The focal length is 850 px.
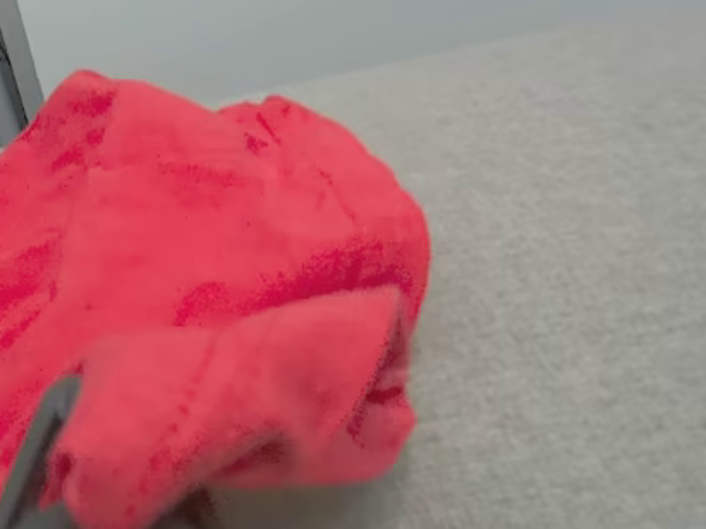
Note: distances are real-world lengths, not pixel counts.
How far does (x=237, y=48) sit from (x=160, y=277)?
49.5 cm

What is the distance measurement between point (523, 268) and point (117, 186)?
0.367 ft

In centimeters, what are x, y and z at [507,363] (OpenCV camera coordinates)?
(3.5, 2.4, 21.6)

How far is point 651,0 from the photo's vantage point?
70.8 cm

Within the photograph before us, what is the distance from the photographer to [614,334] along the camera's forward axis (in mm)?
225

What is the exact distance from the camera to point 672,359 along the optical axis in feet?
0.713

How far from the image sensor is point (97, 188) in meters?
0.220

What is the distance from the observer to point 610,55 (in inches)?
14.88

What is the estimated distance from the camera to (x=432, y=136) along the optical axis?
324 mm

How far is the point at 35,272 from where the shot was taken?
0.218 metres

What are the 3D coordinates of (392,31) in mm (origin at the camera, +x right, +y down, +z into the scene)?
(24, -173, 676)

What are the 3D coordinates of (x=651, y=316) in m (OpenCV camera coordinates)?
(0.070, 0.013, 0.230)

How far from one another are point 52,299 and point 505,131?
18.5 centimetres

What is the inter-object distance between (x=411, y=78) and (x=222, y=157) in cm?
17.2

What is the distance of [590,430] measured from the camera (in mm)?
198

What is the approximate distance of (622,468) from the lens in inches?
7.46
